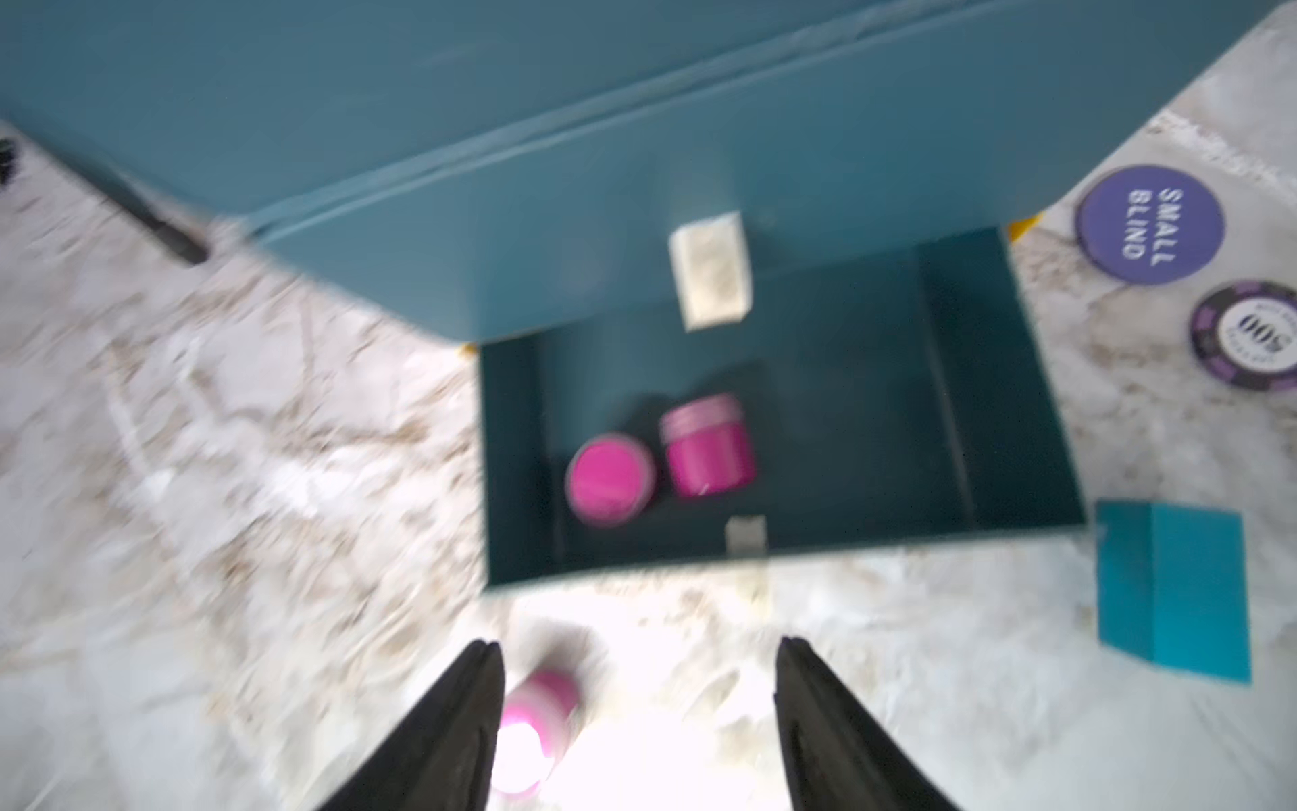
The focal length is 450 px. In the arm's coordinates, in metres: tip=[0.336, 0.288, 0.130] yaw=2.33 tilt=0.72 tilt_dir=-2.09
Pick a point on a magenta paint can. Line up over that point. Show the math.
Magenta paint can: pixel (704, 432)
Spot straight below the gripper: (704, 583)
Error right in the image ≈ 0.006 m
Error up in the image ≈ 0.058 m
Image right, in the arm's axes = (cos(yaw), sin(yaw)) = (cos(2.33), sin(2.33)) = (-0.688, 0.725)
Image up, in the arm's axes = (-sin(yaw), cos(yaw)) = (-0.725, -0.688)
Move = error right × image right + error up × image up = 0.006 × (-0.688, 0.725) + 0.058 × (-0.725, -0.688) = (-0.046, -0.036) m
Target = tip + move = (0.336, 0.288) + (-0.046, -0.036) = (0.290, 0.252) m
Distance to move = √((-0.046)² + (-0.036)²) = 0.058 m
Lined up to begin with (within 0.02 m)? 0.058 ≥ 0.02, so no
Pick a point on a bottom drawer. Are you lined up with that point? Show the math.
Bottom drawer: pixel (880, 364)
Spot straight below the gripper: (704, 583)
Error right in the image ≈ 0.079 m
Error up in the image ≈ 0.089 m
Image right, in the arm's axes = (cos(yaw), sin(yaw)) = (cos(2.33), sin(2.33)) = (-0.688, 0.725)
Image up, in the arm's axes = (-sin(yaw), cos(yaw)) = (-0.725, -0.688)
Move = error right × image right + error up × image up = 0.079 × (-0.688, 0.725) + 0.089 × (-0.725, -0.688) = (-0.119, -0.004) m
Target = tip + move = (0.336, 0.288) + (-0.119, -0.004) = (0.217, 0.284) m
Distance to move = √((-0.119)² + (-0.004)²) = 0.119 m
Lined up (within 0.02 m)? 0.119 ≥ 0.02, so no
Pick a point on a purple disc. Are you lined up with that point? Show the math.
Purple disc: pixel (1150, 221)
Spot straight below the gripper: (704, 583)
Error right in the image ≈ 0.186 m
Error up in the image ≈ 0.141 m
Image right, in the arm's axes = (cos(yaw), sin(yaw)) = (cos(2.33), sin(2.33)) = (-0.688, 0.725)
Image up, in the arm's axes = (-sin(yaw), cos(yaw)) = (-0.725, -0.688)
Move = error right × image right + error up × image up = 0.186 × (-0.688, 0.725) + 0.141 × (-0.725, -0.688) = (-0.230, 0.038) m
Target = tip + move = (0.336, 0.288) + (-0.230, 0.038) = (0.106, 0.326) m
Distance to move = √((-0.230)² + 0.038²) = 0.233 m
Lined up (within 0.02 m)? 0.233 ≥ 0.02, so no
